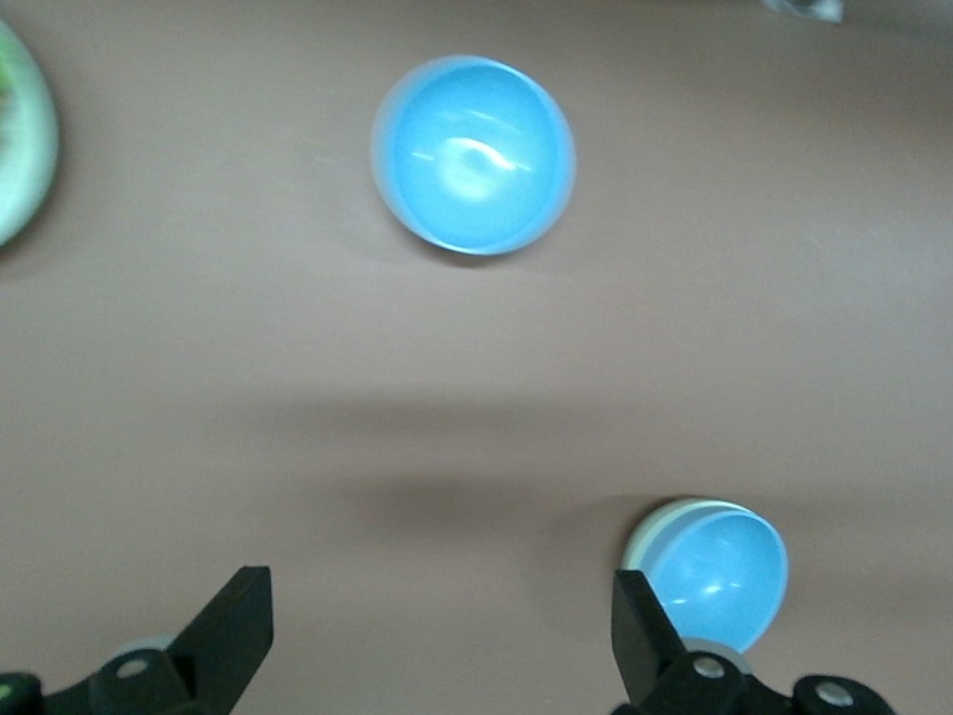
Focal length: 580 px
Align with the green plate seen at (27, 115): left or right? left
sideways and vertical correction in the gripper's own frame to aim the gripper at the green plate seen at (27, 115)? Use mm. left 304mm; up 213mm
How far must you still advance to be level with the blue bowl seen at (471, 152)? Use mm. approximately 299mm
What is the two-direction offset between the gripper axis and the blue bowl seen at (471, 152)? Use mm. right 2mm; up 200mm
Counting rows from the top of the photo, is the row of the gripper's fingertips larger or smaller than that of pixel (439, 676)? smaller
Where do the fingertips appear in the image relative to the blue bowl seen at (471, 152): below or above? below
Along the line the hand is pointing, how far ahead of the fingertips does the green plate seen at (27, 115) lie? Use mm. approximately 251mm
